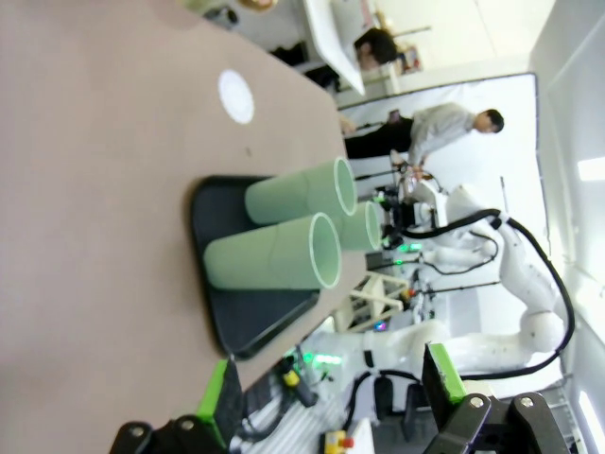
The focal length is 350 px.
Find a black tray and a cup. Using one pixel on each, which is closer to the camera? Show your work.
Black tray: pixel (249, 317), depth ≈ 50.4 cm
Cup: pixel (293, 254), depth ≈ 36.4 cm
Depths: 36.4 < 50.4
Closer: cup
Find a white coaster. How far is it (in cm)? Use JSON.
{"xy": [233, 90], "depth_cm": 54.8}
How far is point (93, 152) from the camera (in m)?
0.300
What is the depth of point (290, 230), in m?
0.376
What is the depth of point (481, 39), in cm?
329.6
